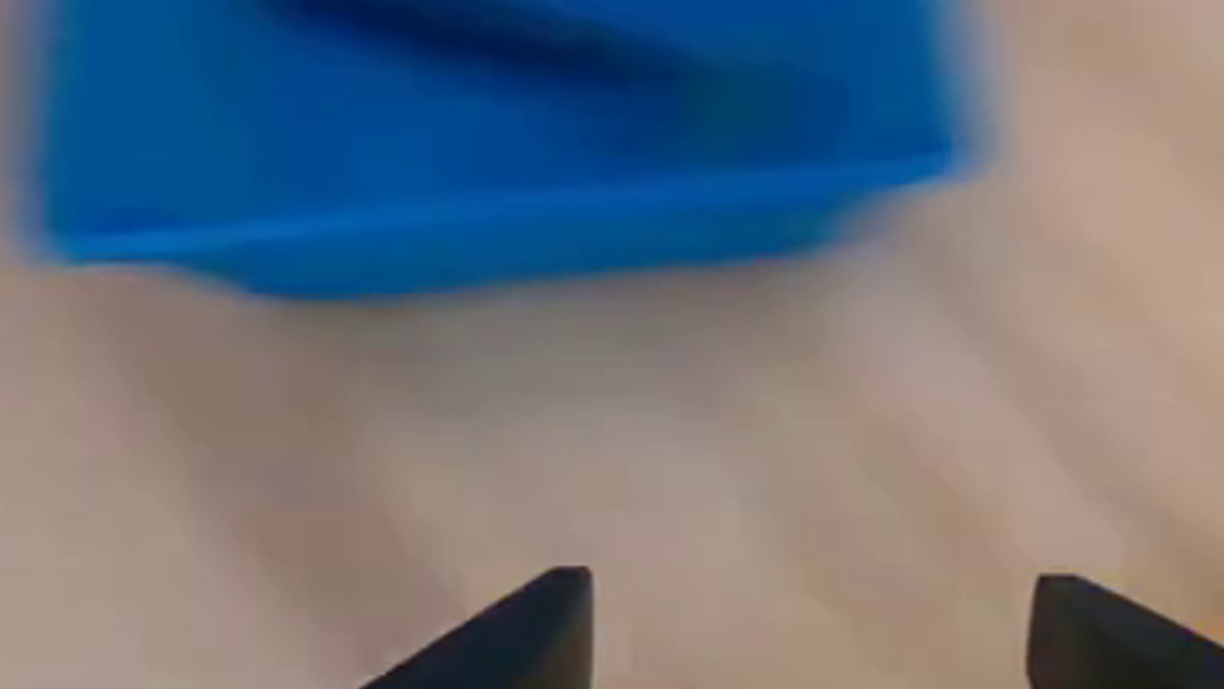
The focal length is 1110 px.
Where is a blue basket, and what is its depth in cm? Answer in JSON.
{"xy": [288, 158], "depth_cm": 23.6}
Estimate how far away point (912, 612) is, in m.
0.21
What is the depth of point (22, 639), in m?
0.22
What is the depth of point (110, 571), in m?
0.22
